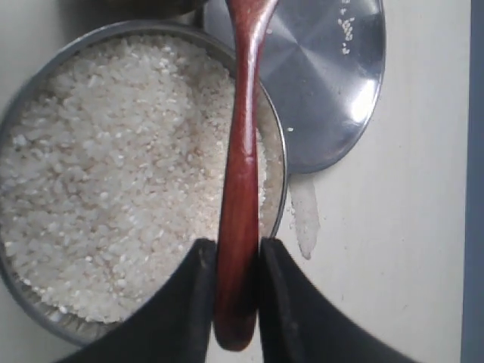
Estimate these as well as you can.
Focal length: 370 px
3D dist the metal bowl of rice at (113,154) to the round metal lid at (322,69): 21.8 cm
